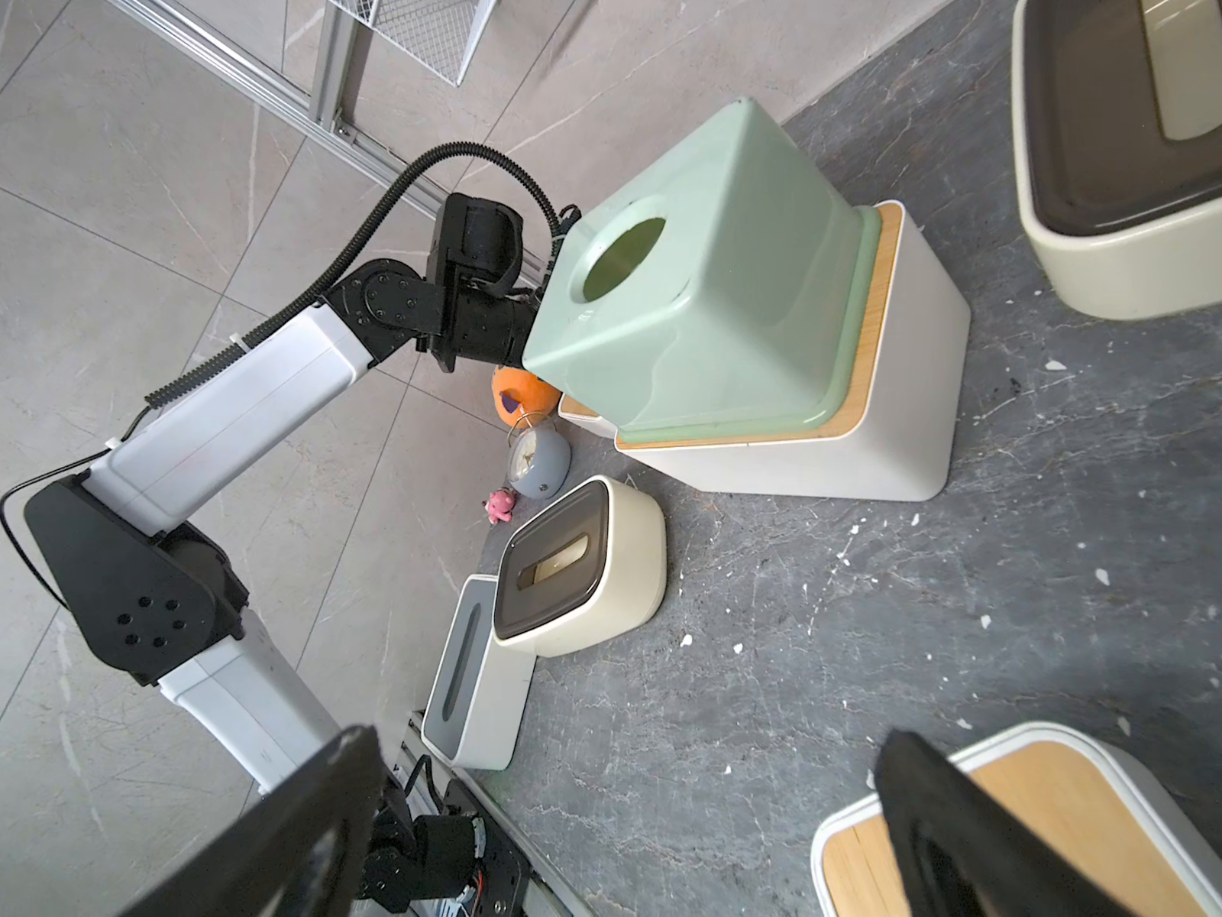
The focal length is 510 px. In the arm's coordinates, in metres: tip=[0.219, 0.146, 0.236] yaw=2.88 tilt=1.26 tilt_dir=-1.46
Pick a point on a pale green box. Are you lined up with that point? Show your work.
Pale green box: at (696, 329)
Spot straight below the gripper: (1043, 819)
Gap right in the picture ~ -0.017 m
Gap up in the picture ~ 0.160 m
Picture right, in the arm's axes = (cos(yaw), sin(yaw)) = (cos(2.88), sin(2.88)) = (-0.966, 0.259)
Picture up, in the arm's axes = (-sin(yaw), cos(yaw)) = (-0.259, -0.966)
Move = gap right * picture right + gap up * picture up = -0.017 * (-0.966, 0.259) + 0.160 * (-0.259, -0.966) = (-0.025, -0.159) m
Target = tip + move = (0.219, 0.146) + (-0.025, -0.159) = (0.194, -0.013) m
Distance to move = sqrt((-0.025)**2 + (-0.159)**2) = 0.161 m
Lined up (within 0.02 m)? 0.161 >= 0.02, so no
